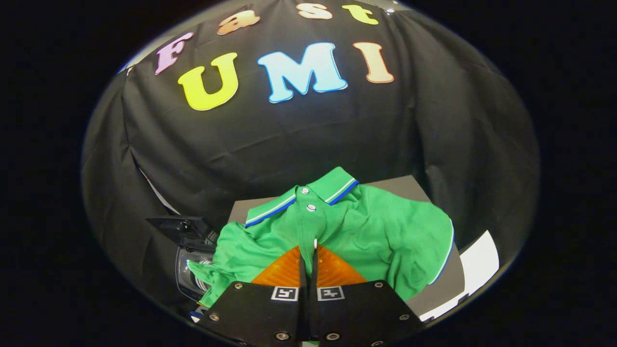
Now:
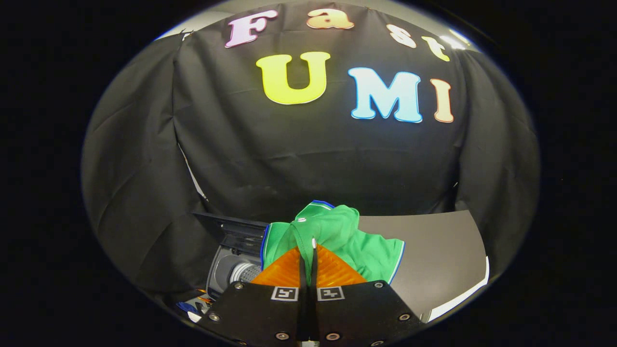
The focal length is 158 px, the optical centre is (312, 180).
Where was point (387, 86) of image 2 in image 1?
[298, 62]
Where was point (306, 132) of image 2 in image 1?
[231, 129]
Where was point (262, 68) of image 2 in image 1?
[183, 84]
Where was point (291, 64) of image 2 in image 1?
[205, 72]
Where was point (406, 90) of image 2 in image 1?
[320, 60]
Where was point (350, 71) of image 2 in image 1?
[259, 61]
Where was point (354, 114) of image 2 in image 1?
[271, 100]
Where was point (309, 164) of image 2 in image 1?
[244, 158]
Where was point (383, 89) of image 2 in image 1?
[295, 66]
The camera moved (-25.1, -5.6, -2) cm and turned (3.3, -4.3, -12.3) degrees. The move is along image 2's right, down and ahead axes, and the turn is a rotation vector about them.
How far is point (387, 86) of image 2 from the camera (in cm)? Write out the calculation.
Same point in image 1: (298, 62)
Lens distortion: too large to triangulate
Depth ≈ 55.2 cm
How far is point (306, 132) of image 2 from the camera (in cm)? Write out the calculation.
Same point in image 1: (231, 129)
Lens distortion: too large to triangulate
Depth ≈ 73.1 cm
